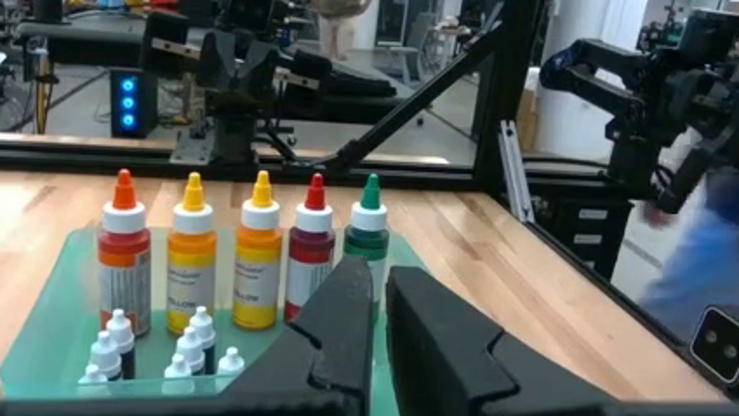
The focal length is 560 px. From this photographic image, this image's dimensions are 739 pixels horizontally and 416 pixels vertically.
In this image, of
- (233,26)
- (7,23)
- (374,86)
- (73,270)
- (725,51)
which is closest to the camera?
(73,270)

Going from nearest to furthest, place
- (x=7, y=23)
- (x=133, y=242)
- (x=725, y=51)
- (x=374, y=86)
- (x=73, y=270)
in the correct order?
(x=133, y=242) < (x=73, y=270) < (x=725, y=51) < (x=374, y=86) < (x=7, y=23)

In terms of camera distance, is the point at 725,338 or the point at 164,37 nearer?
the point at 725,338

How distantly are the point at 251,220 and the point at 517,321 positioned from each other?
211 millimetres

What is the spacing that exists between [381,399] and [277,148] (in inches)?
14.72

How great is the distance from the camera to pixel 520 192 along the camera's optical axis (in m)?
0.610

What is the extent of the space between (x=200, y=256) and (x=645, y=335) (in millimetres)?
327

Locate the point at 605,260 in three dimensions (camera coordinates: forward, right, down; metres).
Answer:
(0.715, 0.290, 0.063)

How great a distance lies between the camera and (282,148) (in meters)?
0.633

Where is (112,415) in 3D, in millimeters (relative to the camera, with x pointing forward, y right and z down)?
(34, -16, 13)

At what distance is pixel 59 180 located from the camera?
1.731 ft

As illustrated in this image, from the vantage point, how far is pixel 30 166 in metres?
0.548

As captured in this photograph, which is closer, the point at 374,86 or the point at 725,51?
the point at 725,51

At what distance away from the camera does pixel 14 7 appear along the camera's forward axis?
1589mm

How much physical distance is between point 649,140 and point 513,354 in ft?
2.202

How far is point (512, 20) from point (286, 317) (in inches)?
18.20

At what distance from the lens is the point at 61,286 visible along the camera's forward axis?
0.374 metres

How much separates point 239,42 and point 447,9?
7.087 ft

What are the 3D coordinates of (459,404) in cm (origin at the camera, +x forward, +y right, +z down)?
(6.7, 1.0, 2.3)

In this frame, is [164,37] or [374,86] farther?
[374,86]

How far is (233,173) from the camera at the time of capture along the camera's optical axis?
0.592 meters

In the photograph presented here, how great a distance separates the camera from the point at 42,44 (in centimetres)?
69.6

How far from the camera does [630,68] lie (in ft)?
2.200
